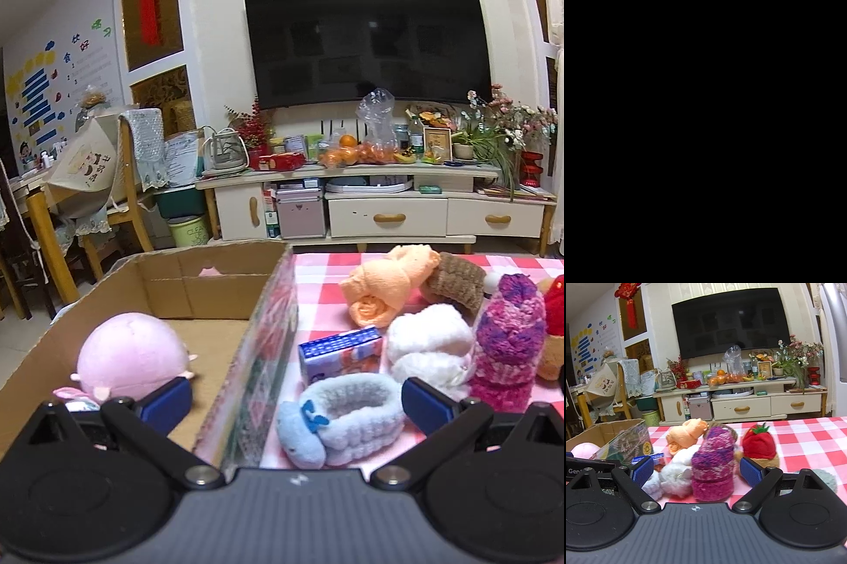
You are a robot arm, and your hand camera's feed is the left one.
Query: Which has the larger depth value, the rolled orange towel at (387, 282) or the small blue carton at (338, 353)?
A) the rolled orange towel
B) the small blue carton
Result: A
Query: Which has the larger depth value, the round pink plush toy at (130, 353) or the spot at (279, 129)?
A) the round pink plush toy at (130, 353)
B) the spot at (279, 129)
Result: B
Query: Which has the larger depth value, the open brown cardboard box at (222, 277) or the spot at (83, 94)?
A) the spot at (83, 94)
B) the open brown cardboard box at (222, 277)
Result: A
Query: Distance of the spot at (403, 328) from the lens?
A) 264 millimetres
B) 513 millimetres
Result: A
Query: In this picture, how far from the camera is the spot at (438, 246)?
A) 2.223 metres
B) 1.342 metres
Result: B
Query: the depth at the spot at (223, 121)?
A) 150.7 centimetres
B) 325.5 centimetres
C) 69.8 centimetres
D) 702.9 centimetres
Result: A
